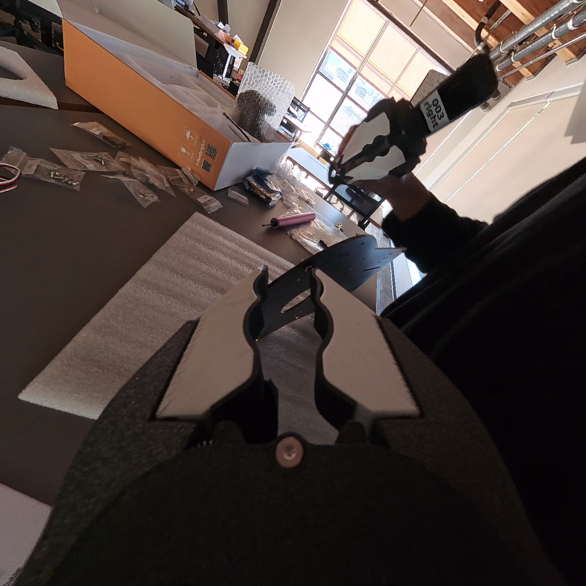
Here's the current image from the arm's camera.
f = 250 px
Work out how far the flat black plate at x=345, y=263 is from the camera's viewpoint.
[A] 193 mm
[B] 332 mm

A

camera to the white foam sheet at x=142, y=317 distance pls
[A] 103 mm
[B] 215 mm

B

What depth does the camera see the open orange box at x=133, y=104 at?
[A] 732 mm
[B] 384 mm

B

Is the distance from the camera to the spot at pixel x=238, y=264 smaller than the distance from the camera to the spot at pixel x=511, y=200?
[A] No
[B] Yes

B

